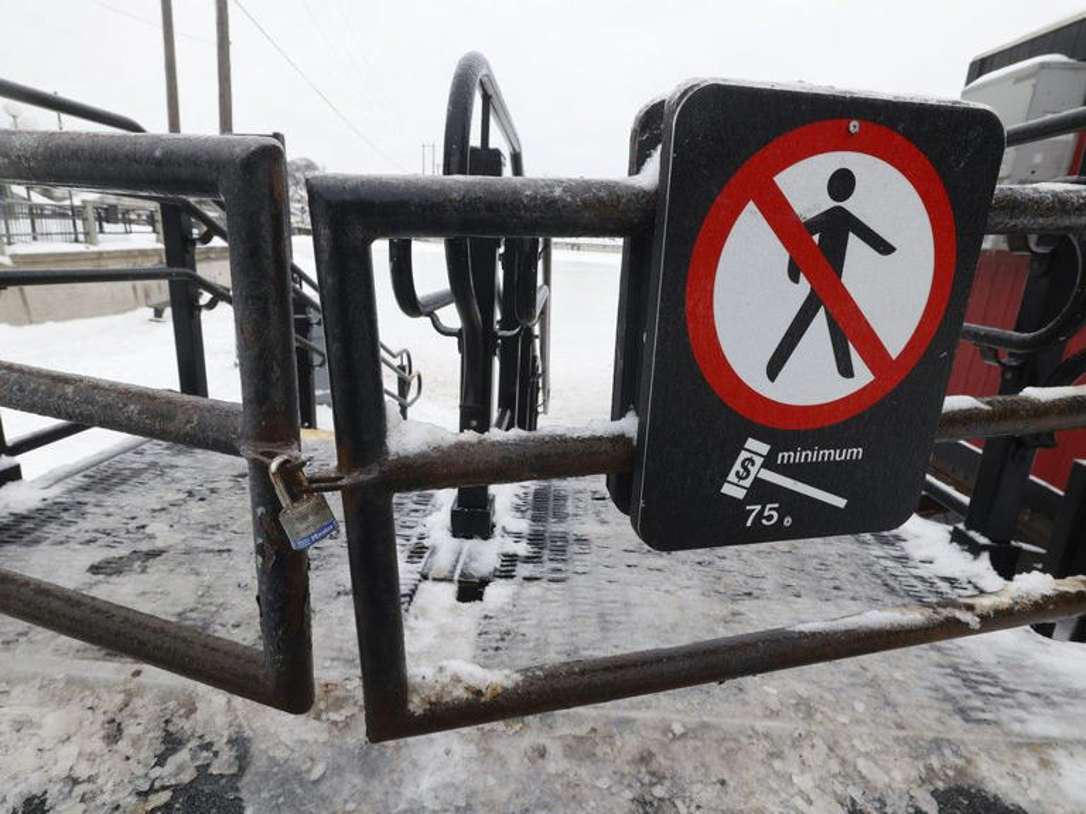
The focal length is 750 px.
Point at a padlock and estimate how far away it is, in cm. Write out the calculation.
Location: (303, 510)
Opposite edges: (273, 461), (318, 541)
Span in pixels = √((318 − 273)² + (541 − 461)²) = 92 px
Physical span ≈ 7.4 cm
Depth = focal length × physical span ÷ span in pixels = 750 × 7.4 ÷ 92 = 60.3 cm
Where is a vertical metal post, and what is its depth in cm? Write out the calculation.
Location: (267, 406)
Opposite edges: (255, 151), (289, 707)
Span in pixels = √((289 − 255)² + (707 − 151)²) = 557 px
Physical span ≈ 45.1 cm
Depth = focal length × physical span ÷ span in pixels = 750 × 45.1 ÷ 557 = 60.7 cm
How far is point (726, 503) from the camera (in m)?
0.684
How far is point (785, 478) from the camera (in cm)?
69.3
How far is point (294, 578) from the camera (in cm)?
65.6
